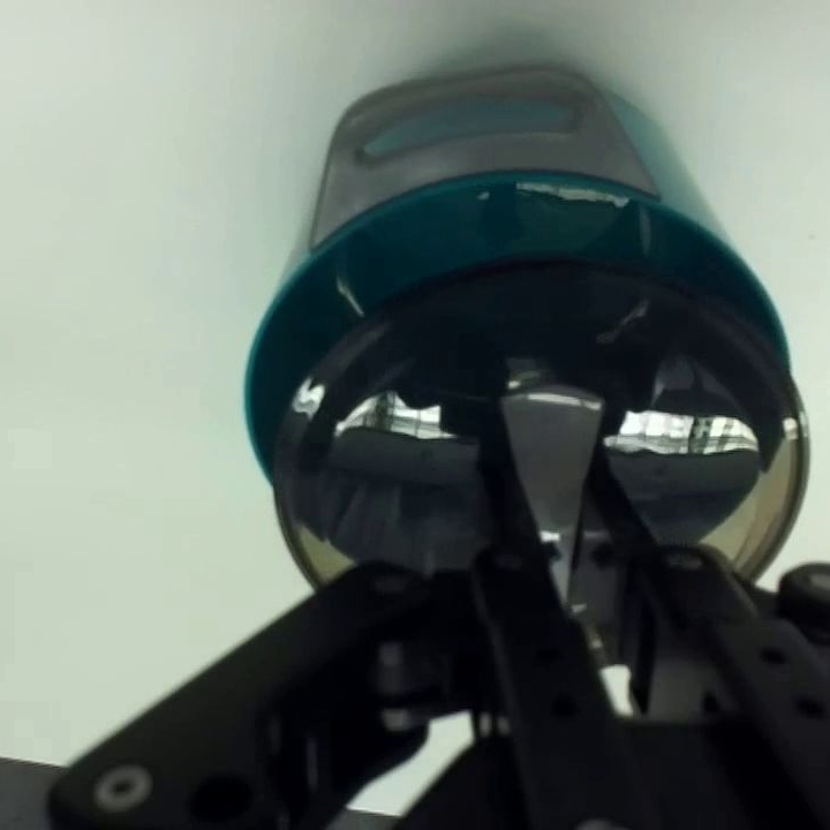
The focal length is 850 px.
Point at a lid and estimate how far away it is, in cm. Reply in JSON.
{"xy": [591, 332], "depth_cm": 15.3}
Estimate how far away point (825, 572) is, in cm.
12.2
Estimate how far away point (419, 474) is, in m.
0.168
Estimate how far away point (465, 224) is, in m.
0.147
